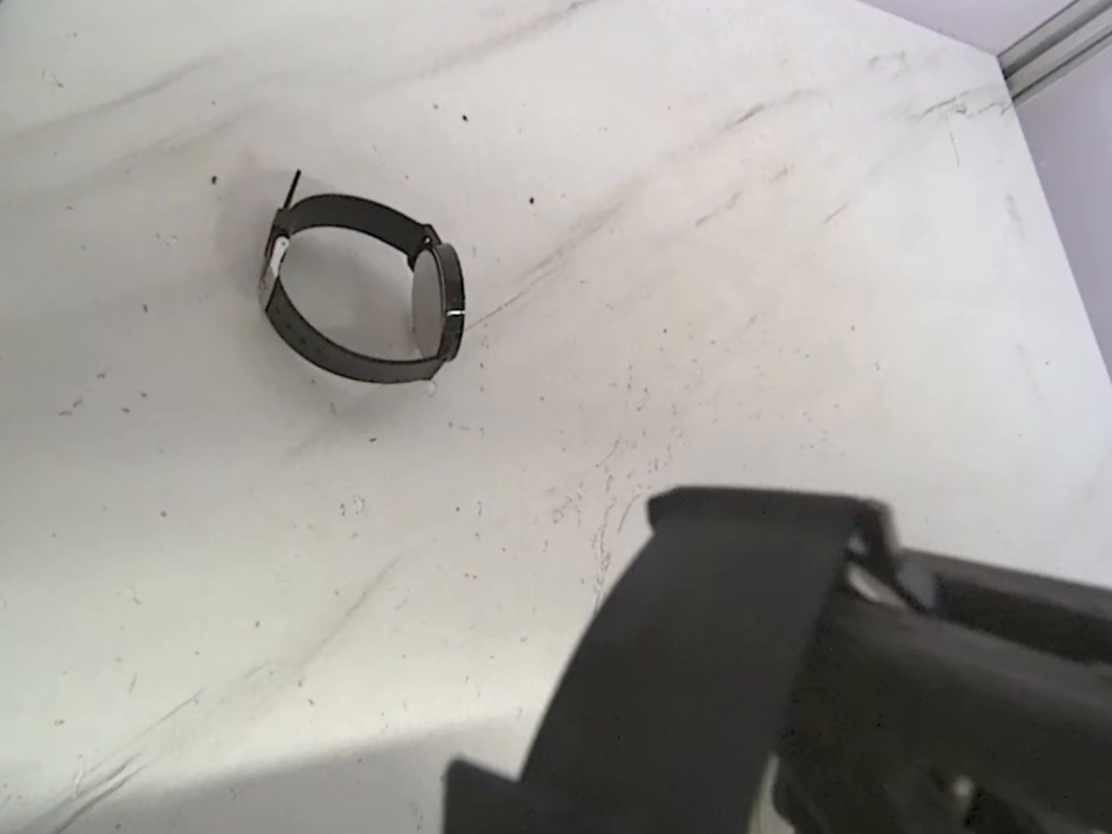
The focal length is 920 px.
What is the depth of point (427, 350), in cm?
33.5
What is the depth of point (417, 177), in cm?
37.5
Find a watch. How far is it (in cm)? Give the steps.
Location: (361, 216)
Edge pixels: (334, 374), (392, 209)
Apparent size = √((392 - 334)² + (374 - 209)²) = 175 px
Real size ≈ 6.3 cm
Distance from the camera = focal length × real size / apparent size = 920 × 6.3 / 175 = 33.1 cm
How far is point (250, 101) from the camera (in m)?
0.344
